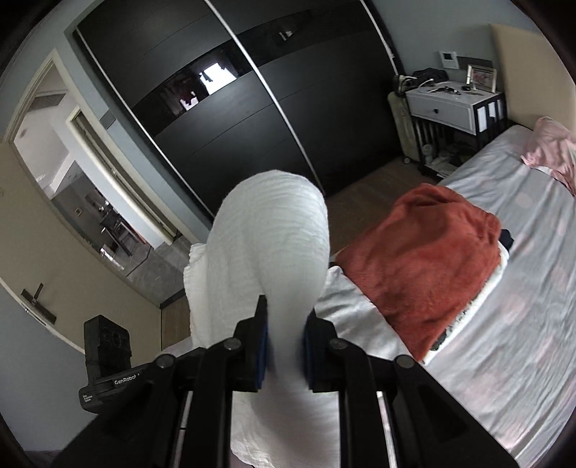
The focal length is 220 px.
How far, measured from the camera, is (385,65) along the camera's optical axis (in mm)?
1010

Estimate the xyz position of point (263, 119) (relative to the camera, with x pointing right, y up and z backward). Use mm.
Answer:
(-123, 705, -1130)

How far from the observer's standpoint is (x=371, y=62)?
0.992m

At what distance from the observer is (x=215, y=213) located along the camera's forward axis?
143.1 cm

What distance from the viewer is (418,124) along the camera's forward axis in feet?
3.318

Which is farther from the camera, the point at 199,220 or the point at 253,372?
the point at 199,220

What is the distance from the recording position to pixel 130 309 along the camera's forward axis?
142.4 cm

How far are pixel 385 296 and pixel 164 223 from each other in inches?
118.54

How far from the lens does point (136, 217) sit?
2478 millimetres

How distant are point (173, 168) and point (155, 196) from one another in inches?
8.42

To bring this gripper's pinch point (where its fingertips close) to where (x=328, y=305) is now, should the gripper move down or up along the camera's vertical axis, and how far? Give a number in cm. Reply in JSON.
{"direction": "down", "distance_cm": 5.9}

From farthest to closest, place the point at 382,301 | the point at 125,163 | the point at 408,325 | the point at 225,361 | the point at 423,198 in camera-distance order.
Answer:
the point at 125,163, the point at 423,198, the point at 382,301, the point at 408,325, the point at 225,361

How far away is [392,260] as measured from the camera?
33.6cm

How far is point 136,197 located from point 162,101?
1934 mm

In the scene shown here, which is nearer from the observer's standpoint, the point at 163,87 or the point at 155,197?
the point at 163,87

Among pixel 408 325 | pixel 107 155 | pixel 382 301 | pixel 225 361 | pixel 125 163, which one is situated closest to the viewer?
pixel 225 361

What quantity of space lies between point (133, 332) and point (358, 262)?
1.732m

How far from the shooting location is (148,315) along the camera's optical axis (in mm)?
1594

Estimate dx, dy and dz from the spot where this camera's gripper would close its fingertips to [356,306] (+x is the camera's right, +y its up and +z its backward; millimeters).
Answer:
(104, -58, -175)

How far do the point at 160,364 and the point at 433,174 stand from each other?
5.168ft

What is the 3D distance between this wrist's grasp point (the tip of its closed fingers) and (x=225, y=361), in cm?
6.7

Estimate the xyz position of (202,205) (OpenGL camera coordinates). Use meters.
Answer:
(-0.543, 0.245, -1.372)

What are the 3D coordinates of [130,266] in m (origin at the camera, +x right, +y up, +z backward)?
(-2.406, -0.376, -2.813)

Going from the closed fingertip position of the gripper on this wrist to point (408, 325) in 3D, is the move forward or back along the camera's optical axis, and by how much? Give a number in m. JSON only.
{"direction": "forward", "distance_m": 0.146}

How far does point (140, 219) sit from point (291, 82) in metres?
2.549

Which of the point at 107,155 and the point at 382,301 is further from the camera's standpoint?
the point at 107,155

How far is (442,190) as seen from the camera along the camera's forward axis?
0.340 meters
